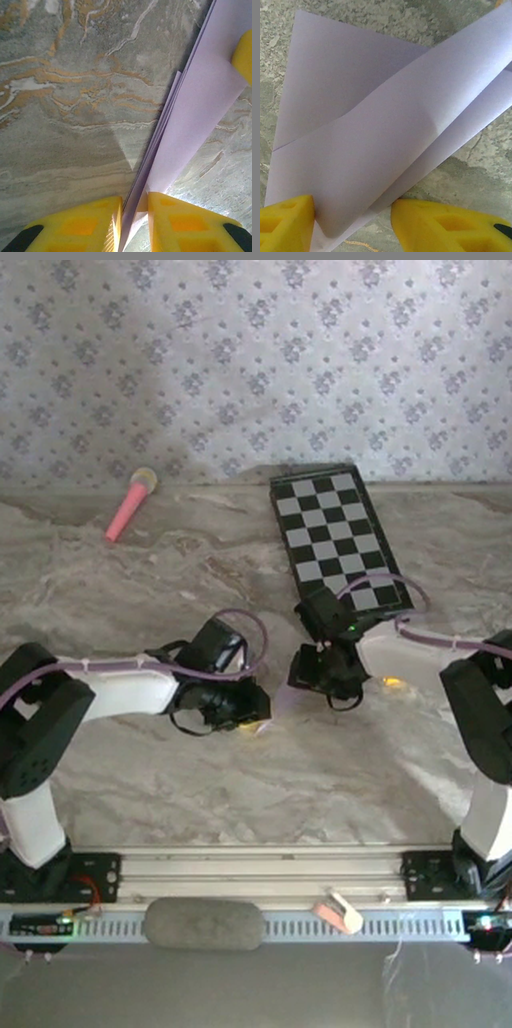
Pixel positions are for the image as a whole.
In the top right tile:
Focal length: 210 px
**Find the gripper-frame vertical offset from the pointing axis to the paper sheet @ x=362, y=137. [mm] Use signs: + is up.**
32

